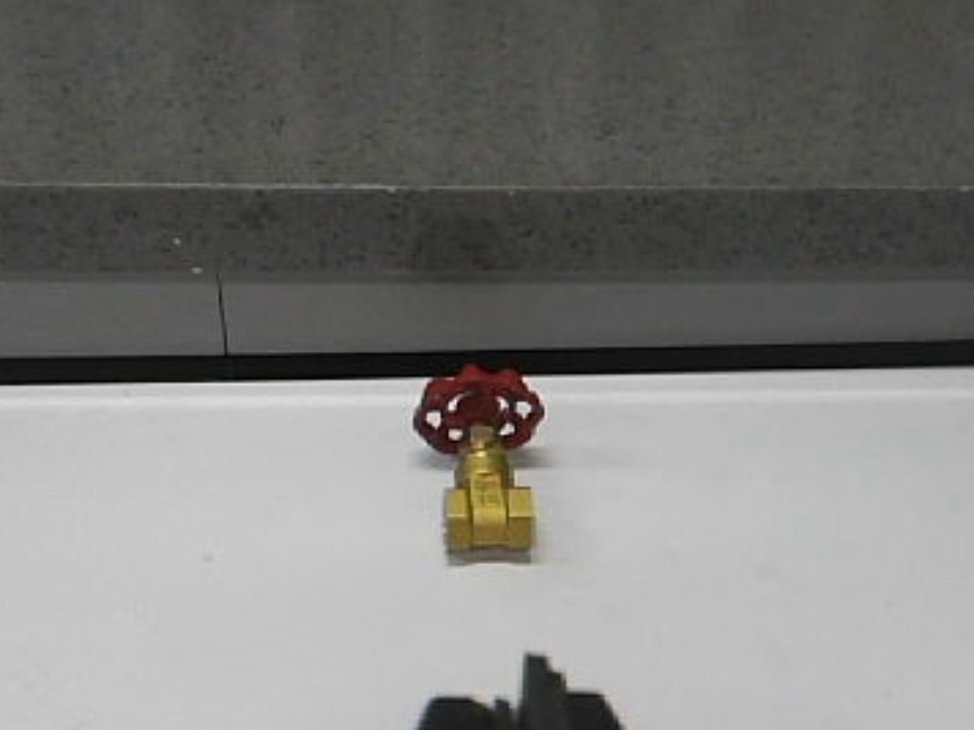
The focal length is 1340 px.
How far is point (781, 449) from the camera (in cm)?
57.2
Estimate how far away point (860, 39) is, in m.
0.678
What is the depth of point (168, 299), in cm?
57.6
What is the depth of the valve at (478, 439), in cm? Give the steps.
Real size ≈ 7.3 cm
Opposite edges: (478, 367), (478, 548)
Size in pixels = 548 - 367 = 181 px
Distance from the camera = focal length × real size / size in pixels = 1340 × 7.3 / 181 = 54.0 cm
